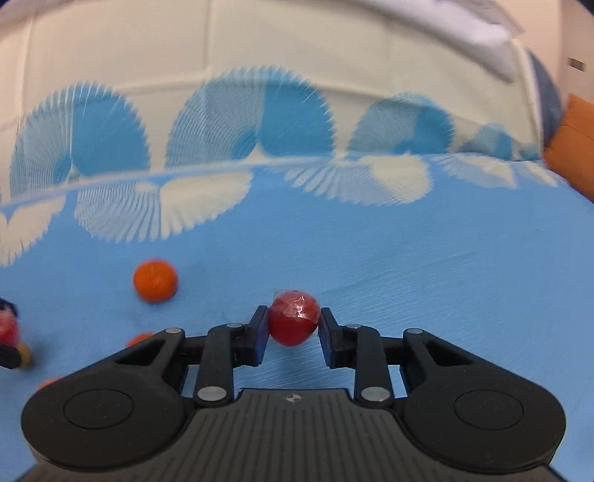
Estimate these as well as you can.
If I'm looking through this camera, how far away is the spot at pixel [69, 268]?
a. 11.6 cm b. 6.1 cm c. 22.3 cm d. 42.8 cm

c.

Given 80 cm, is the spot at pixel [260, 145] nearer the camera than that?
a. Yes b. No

a.

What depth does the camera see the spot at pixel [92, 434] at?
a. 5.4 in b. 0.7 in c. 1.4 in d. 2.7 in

c.

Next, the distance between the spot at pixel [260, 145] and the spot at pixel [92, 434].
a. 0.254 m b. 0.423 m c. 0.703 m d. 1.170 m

b.

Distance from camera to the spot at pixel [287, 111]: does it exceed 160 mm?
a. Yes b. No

a.

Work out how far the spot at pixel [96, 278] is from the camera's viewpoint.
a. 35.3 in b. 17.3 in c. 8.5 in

c.

